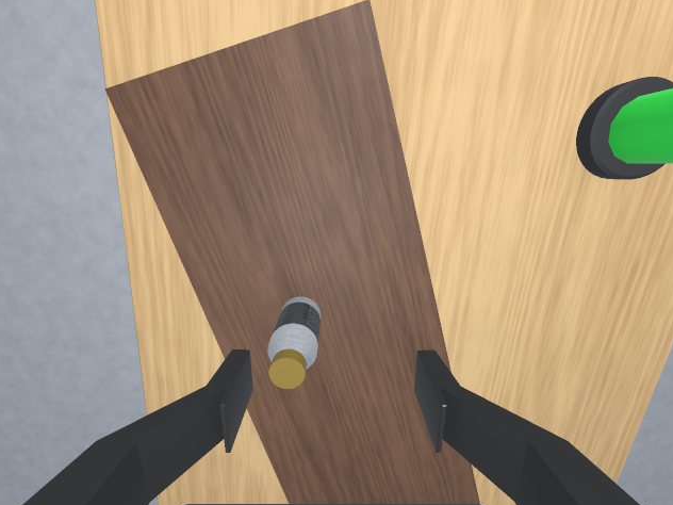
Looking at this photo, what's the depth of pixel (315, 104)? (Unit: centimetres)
It's 29.5cm away.
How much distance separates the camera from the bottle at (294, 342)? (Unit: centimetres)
26.7cm from the camera.
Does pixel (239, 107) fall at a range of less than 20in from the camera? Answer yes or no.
Yes.
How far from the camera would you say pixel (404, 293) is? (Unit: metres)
0.347m or so.
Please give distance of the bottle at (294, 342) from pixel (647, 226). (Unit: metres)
0.391m or so.
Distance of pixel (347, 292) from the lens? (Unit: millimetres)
346mm from the camera.
